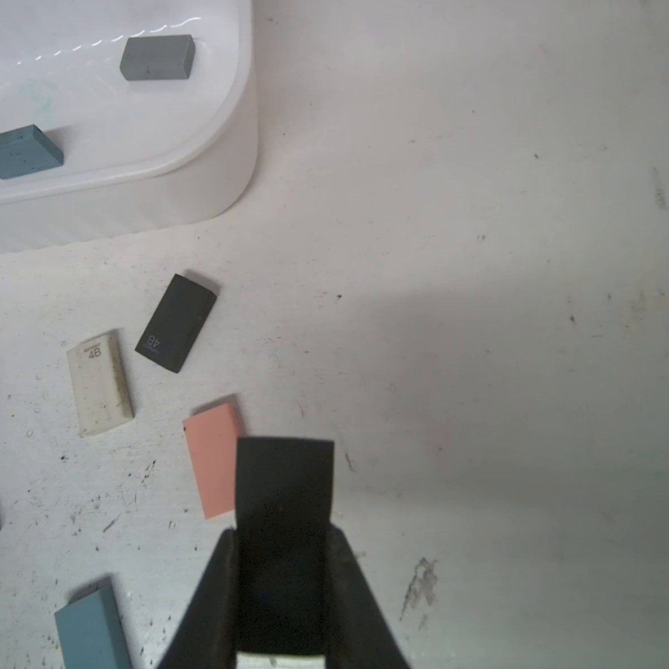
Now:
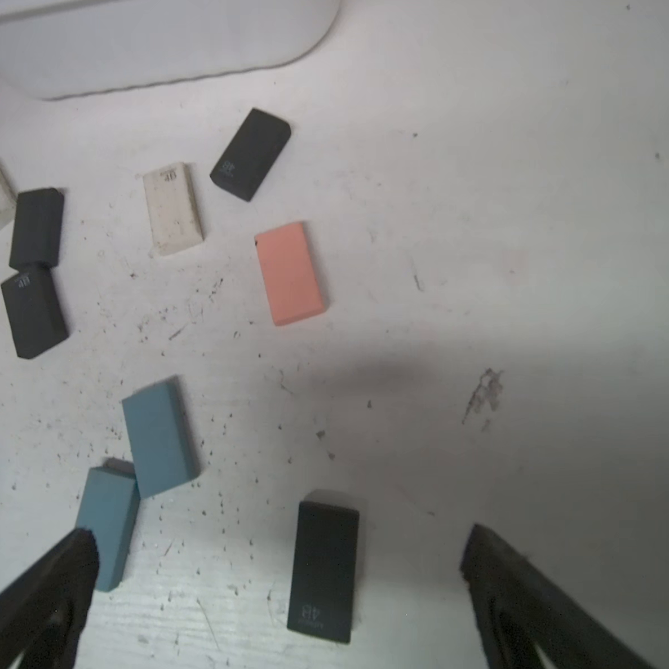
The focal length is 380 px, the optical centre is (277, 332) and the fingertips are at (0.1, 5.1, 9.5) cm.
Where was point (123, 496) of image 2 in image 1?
out of view
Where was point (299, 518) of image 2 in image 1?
out of view
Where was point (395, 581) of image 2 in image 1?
out of view
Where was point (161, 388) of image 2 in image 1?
[94, 593]
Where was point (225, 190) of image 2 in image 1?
[152, 361]
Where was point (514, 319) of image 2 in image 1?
[444, 501]
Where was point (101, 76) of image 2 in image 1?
[17, 246]
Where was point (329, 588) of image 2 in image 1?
out of view
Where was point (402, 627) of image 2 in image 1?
out of view
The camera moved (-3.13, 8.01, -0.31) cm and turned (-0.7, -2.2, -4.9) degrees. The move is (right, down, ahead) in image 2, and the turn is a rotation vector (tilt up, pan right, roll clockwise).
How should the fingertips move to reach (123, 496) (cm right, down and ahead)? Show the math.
Same point in image 1: out of view, so can't triangulate
Depth ≈ 17.3 cm
Right of the camera ≈ -7.0 cm
Down from the camera ≈ 7.0 cm
Offset = (right, down, depth) - fingertips = (-7.0, 7.0, 17.3) - (0.1, 5.1, 9.5) = (-7.1, 1.9, 7.8) cm
Between the fingers? no
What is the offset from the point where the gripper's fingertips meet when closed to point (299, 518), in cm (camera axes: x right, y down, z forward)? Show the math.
Same point in image 1: out of view, so can't triangulate
Depth ≈ 15.8 cm
Right of the camera ≈ 0.9 cm
Down from the camera ≈ 7.2 cm
Offset = (right, down, depth) - fingertips = (0.9, 7.2, 15.8) - (0.1, 5.1, 9.5) = (0.8, 2.1, 6.3) cm
Between the fingers? no
